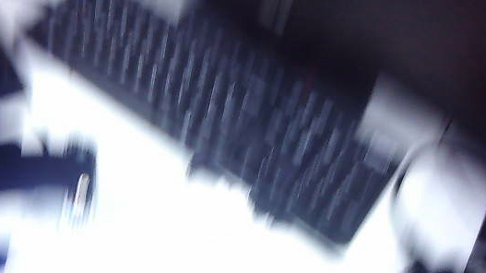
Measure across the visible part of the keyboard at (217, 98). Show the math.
Real size ≈ 41.4 cm
Endpoints: (61, 2), (376, 197)
Apparent size = sqrt((376 - 61)^2 + (197 - 2)^2) = 370 px
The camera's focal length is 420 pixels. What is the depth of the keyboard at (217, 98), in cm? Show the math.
Distance = focal length * real size / apparent size = 420 * 41.4 / 370 = 47.0 cm
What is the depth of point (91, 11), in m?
0.48
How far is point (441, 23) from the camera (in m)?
0.32
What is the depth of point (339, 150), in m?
0.45
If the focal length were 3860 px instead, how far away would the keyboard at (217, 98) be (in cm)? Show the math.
Distance = focal length * real size / apparent size = 3860 * 41.4 / 370 = 431.9 cm
